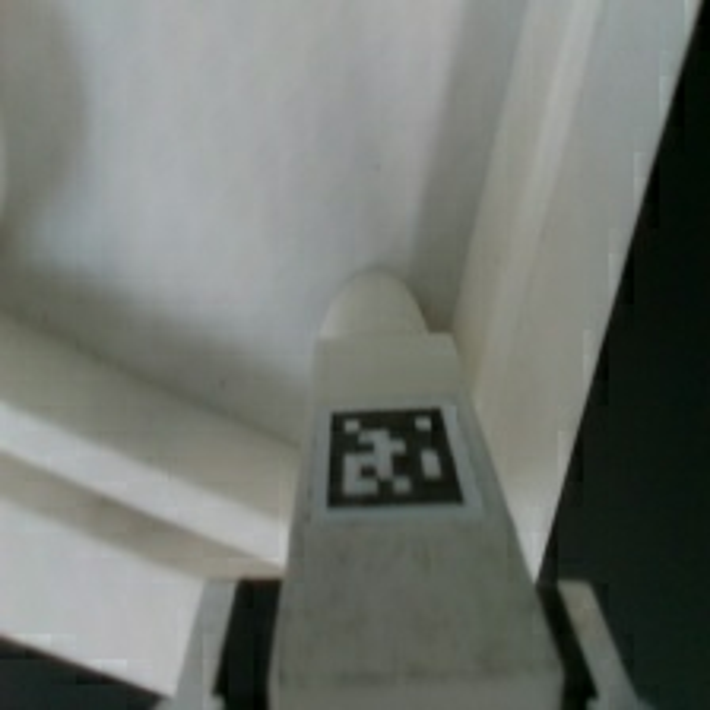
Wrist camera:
How far do you reckon point (645, 664) is from point (632, 293)? (in inches) Just the number. -> 3.0
Calculate the distance from point (657, 103) to point (461, 334). (in inches) Just the number. -> 2.1
Distance, point (676, 118) to point (679, 372)? (in inches) Just the number. -> 1.7
the depth at point (657, 103)? (in inches) Just the number. -> 4.3
Does point (679, 372) lie farther from the camera than point (42, 201)? Reply YES or NO. -> YES
Tell me how far into the scene point (461, 334) sits, measured from the camera. (in inches) Just the number. -> 5.2
Tell me how far into the scene point (645, 664) sits, measured from the camera. (in inches) Just the number. -> 6.7
